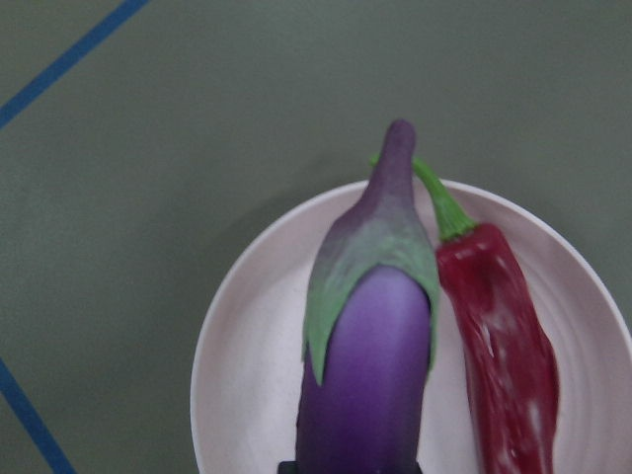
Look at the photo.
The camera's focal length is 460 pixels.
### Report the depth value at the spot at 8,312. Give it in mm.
251 mm

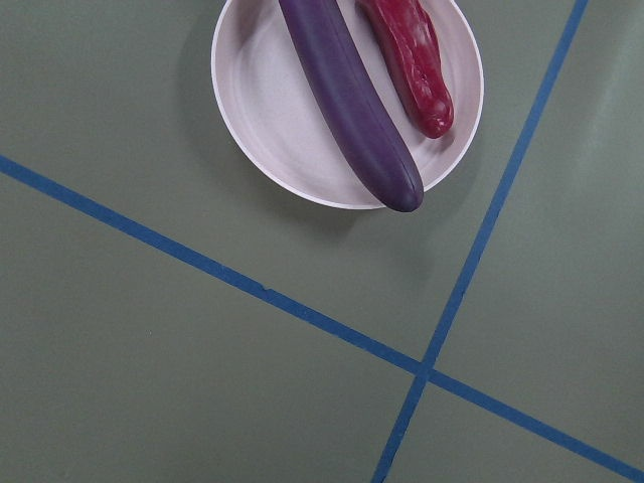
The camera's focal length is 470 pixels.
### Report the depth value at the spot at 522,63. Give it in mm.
387 mm

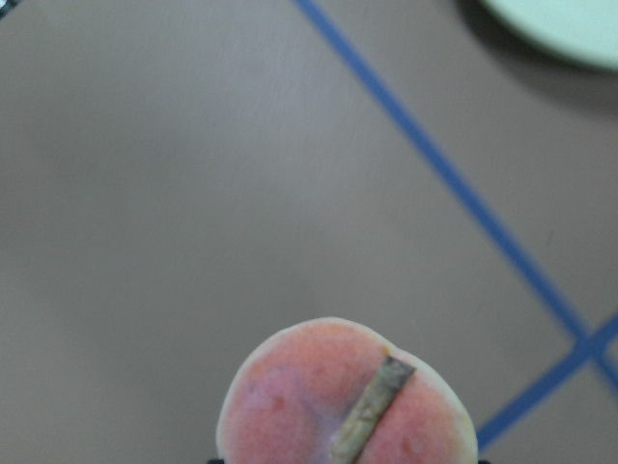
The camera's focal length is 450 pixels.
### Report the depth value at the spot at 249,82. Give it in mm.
286 mm

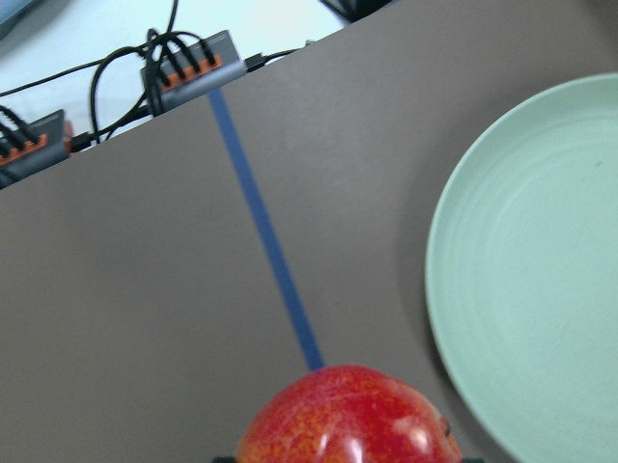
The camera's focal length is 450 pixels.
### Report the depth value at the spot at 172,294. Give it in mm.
292 mm

